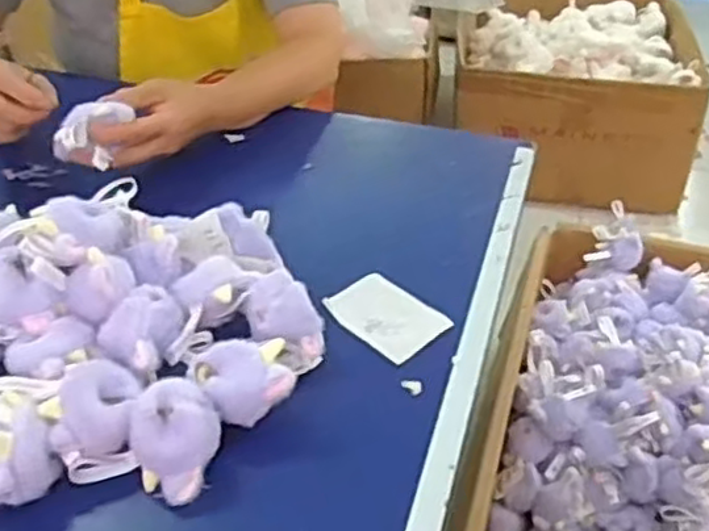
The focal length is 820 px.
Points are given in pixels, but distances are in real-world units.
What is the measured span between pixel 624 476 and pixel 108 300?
594mm

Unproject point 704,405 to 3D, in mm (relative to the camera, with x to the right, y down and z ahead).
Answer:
(392, 157, 895)

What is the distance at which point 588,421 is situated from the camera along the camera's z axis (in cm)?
90.2

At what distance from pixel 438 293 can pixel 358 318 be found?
7.0 cm

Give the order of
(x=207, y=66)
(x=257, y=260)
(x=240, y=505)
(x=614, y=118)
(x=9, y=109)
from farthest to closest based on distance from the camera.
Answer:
(x=614, y=118) > (x=207, y=66) > (x=9, y=109) > (x=257, y=260) > (x=240, y=505)

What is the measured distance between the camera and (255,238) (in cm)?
63.2

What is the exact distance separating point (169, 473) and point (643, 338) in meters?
0.67

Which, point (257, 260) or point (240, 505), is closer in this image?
point (240, 505)

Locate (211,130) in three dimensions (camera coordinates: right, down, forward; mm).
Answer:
(-141, -134, 820)

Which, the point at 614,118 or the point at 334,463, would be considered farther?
the point at 614,118

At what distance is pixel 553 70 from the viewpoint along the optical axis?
1687 millimetres

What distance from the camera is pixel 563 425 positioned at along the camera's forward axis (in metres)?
0.90

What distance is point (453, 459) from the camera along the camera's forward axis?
1.675ft

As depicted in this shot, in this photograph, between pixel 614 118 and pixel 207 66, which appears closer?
pixel 207 66

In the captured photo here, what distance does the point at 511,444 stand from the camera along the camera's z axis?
0.91 metres

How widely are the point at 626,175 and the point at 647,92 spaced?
18.9cm

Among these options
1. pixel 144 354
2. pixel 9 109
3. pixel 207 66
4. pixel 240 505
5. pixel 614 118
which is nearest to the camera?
pixel 240 505

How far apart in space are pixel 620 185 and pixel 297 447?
1287mm

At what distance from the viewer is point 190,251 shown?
2.032ft

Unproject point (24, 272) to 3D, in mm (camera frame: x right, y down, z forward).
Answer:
(-217, 4, 560)

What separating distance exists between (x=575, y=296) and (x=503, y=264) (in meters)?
0.41

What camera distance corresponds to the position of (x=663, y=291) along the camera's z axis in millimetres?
1061

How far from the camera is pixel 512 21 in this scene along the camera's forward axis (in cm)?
183.7
